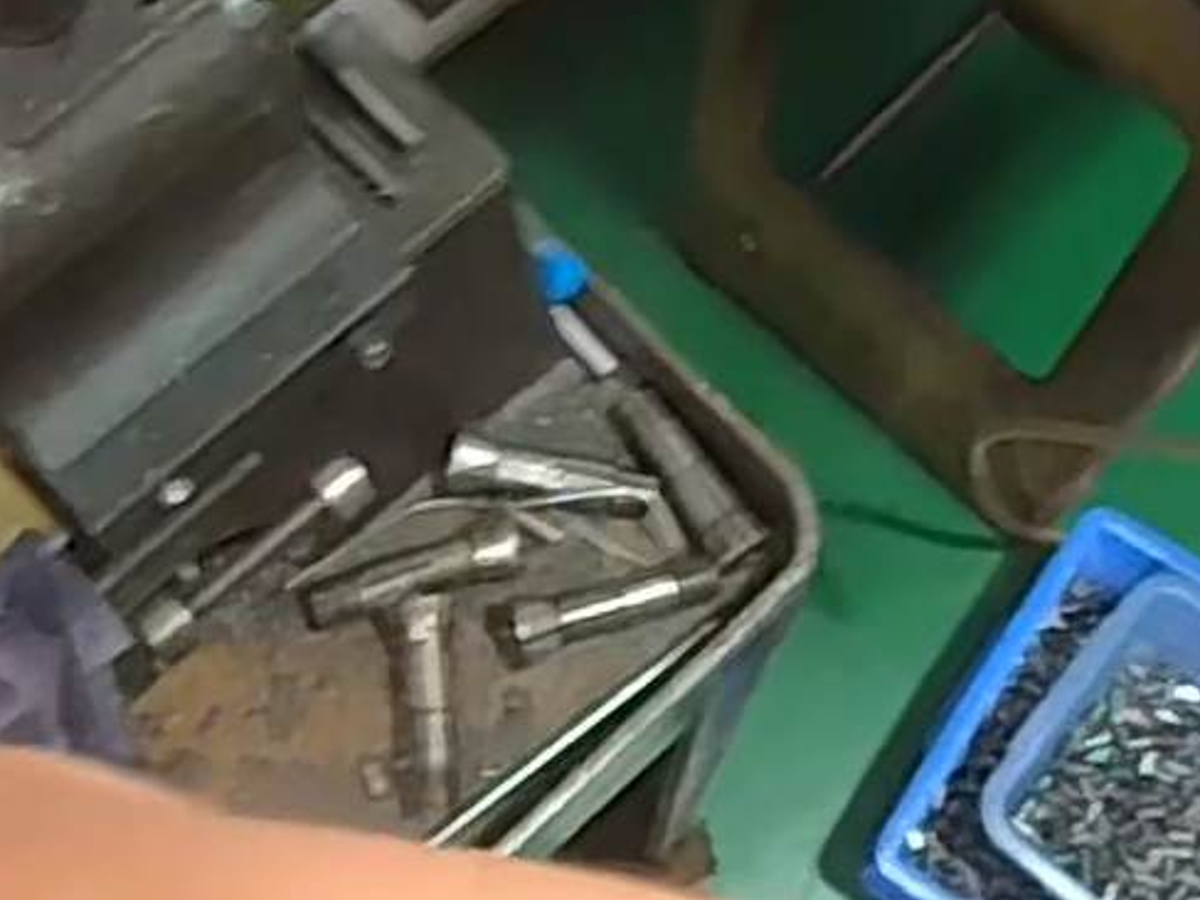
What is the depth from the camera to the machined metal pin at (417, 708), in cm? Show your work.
Edges: (415, 593), (428, 820)
True size across the line of sight ≈ 7.9 cm
Apparent size = √((428 − 415)² + (820 − 593)²) = 227 px
Focal length ≈ 1740 px
Depth = focal length × true size / apparent size = 1740 × 7.9 / 227 = 60.6 cm
